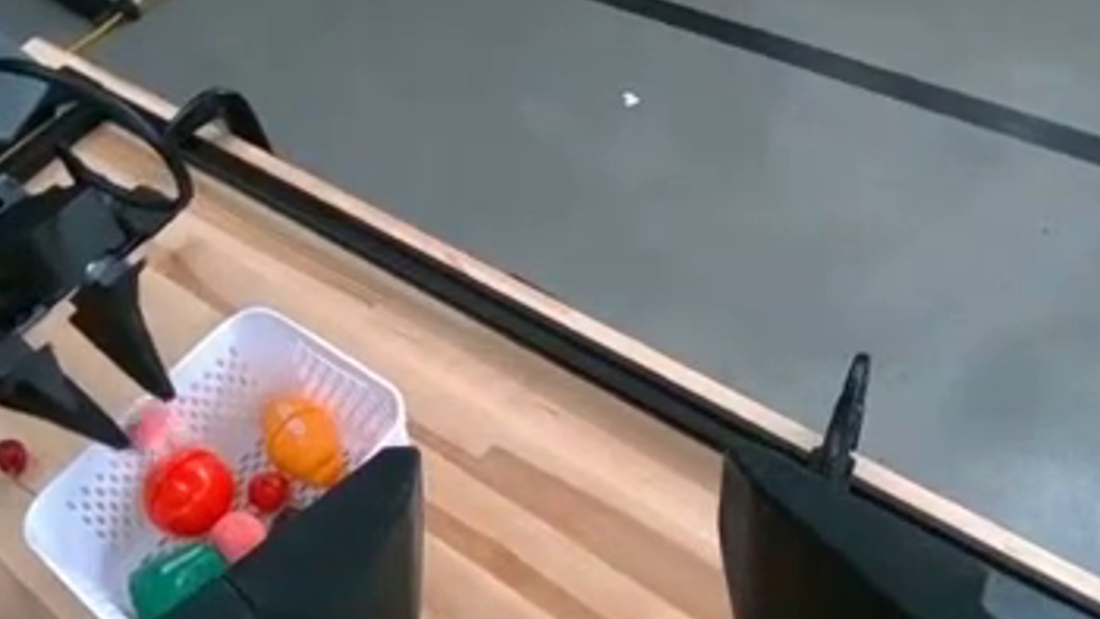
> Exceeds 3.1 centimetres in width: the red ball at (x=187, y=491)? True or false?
True
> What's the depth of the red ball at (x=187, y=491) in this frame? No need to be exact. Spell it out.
Sixty-one centimetres
